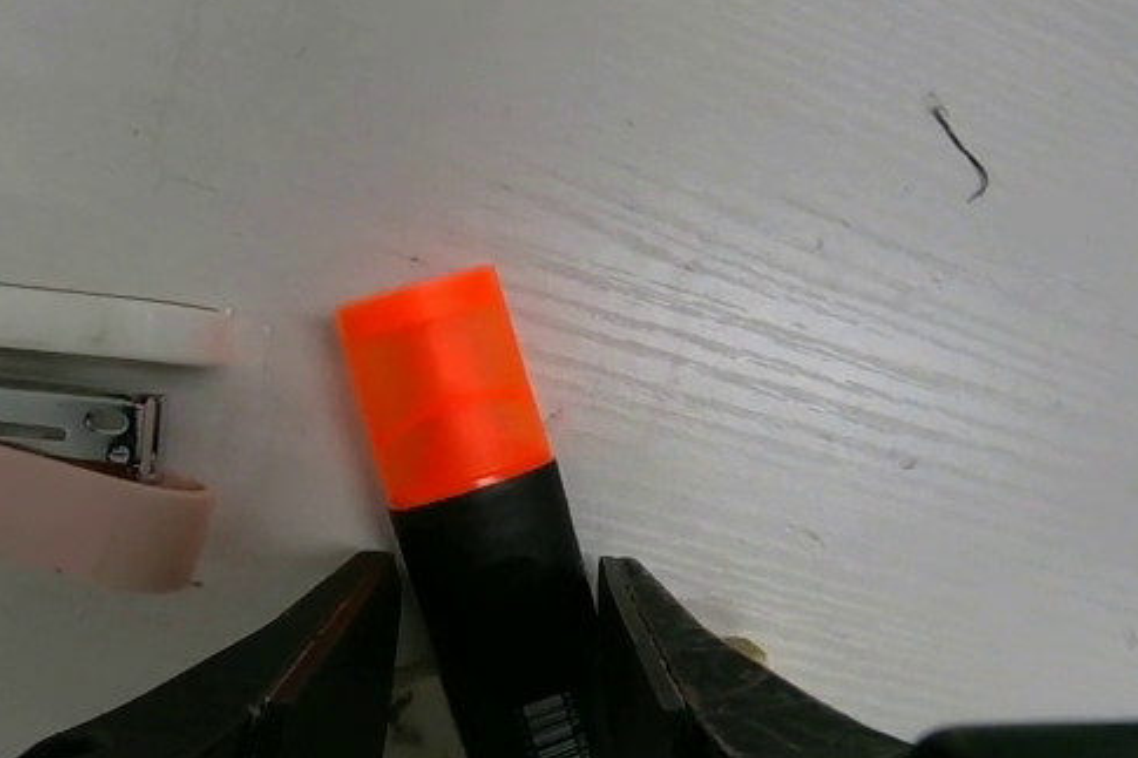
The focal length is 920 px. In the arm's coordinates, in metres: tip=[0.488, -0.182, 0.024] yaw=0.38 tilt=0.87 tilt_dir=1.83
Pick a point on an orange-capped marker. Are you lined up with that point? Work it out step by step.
Orange-capped marker: pixel (446, 402)
Spot straight below the gripper: (494, 573)
Gap right in the picture ≈ -0.008 m
Gap up in the picture ≈ 0.027 m
Picture right, in the arm's axes = (cos(yaw), sin(yaw)) = (cos(0.38), sin(0.38)) = (0.929, 0.371)
Picture up, in the arm's axes = (-sin(yaw), cos(yaw)) = (-0.371, 0.929)
Move = gap right · picture right + gap up · picture up = -0.008 · (0.929, 0.371) + 0.027 · (-0.371, 0.929) = (-0.017, 0.022) m
Goal = tip + move = (0.488, -0.182) + (-0.017, 0.022) = (0.471, -0.160) m
Length of the move = √((-0.017)² + 0.022²) = 0.028 m
Lined up (within 0.02 m)? 0.028 ≥ 0.02, so no
